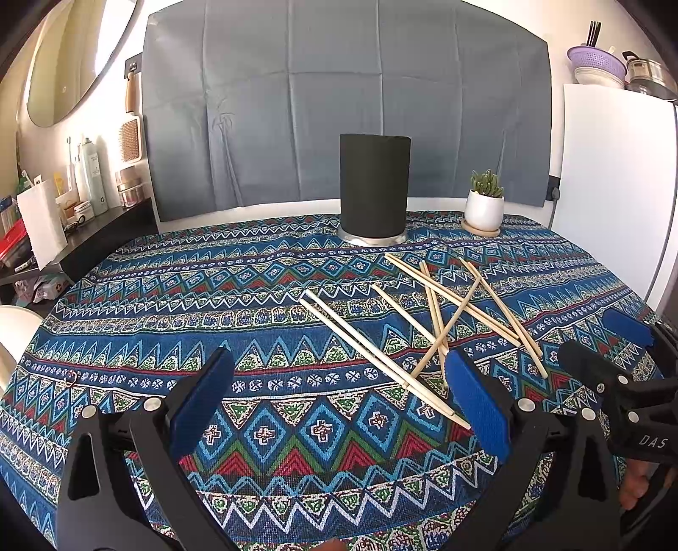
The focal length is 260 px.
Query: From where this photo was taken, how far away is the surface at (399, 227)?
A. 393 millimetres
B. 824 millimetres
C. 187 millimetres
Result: A
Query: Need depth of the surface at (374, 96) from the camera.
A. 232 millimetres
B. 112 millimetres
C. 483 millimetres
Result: C
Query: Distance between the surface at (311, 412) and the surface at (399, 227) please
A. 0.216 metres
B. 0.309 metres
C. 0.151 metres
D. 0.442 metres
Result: B
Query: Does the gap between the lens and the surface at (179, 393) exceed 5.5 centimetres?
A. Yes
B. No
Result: A
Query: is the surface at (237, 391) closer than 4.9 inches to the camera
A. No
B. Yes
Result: A
